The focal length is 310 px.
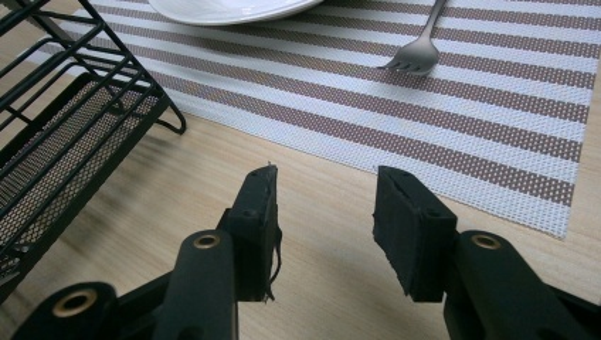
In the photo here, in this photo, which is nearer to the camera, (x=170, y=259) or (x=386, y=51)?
(x=170, y=259)

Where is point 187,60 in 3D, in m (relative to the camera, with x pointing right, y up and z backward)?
(-0.087, 0.085, -0.237)

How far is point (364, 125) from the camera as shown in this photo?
0.17 m

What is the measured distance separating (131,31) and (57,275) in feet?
0.73

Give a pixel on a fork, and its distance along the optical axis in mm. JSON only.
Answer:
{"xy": [417, 48], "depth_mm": 185}

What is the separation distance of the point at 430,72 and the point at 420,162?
0.203 feet

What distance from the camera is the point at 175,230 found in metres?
0.16

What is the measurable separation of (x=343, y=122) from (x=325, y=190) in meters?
0.04

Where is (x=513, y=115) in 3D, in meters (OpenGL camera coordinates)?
(0.105, 0.027, -0.150)

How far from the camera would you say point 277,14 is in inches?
7.11

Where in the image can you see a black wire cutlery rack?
(64, 128)

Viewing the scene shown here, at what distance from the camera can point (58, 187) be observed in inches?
5.33

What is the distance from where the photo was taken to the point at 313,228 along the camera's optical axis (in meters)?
0.14

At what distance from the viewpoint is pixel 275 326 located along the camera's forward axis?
0.12 m

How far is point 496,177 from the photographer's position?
0.446 ft

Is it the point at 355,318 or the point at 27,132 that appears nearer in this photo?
the point at 355,318

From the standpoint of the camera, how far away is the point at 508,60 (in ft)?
0.56

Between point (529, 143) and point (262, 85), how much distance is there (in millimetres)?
150

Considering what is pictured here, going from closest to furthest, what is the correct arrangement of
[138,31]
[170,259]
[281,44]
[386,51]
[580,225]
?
[580,225] < [170,259] < [386,51] < [281,44] < [138,31]
